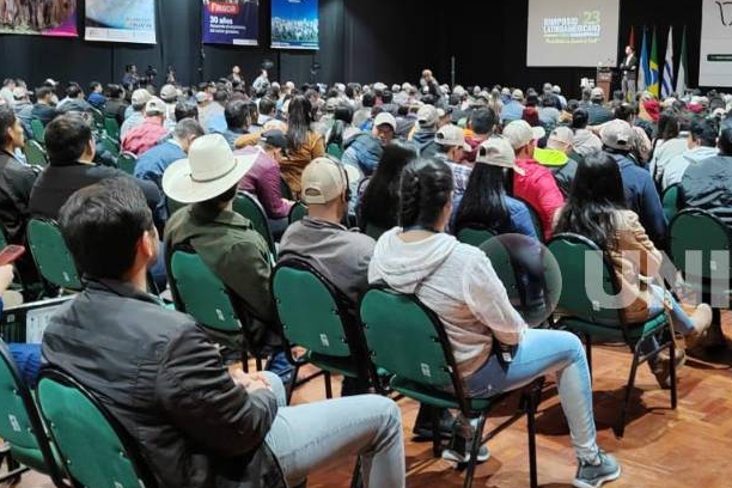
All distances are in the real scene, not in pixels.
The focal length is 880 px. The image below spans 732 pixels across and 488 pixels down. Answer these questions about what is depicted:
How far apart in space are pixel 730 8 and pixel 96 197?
2051 centimetres

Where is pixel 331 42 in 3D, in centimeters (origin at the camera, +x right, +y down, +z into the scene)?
(-85, -512, 2239)

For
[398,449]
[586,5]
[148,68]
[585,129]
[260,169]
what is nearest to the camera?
[398,449]

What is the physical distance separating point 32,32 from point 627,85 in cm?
1238

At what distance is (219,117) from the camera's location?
912 cm

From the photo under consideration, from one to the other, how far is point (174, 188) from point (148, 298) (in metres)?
1.61

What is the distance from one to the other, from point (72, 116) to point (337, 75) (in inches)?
728

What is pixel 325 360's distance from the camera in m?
3.36

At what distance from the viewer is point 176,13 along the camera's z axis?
19222 mm

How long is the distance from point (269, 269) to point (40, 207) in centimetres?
172

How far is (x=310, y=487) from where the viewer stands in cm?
332

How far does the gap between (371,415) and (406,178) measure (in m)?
0.80

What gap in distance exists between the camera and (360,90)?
14.2m

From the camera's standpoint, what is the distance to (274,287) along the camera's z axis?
10.7ft

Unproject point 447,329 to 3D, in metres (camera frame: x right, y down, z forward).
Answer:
(0.27, 0.28, 2.85)

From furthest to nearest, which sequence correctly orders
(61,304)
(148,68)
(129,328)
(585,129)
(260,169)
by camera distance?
1. (148,68)
2. (585,129)
3. (260,169)
4. (61,304)
5. (129,328)

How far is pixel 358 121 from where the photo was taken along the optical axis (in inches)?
351

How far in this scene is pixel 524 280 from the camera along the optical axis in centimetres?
375

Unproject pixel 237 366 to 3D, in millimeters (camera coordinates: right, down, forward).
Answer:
(-637, 612, 4559)

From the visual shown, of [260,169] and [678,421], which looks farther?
[260,169]

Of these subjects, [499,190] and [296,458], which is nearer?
[296,458]

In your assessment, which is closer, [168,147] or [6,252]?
[6,252]

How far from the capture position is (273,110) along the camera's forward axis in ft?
31.4
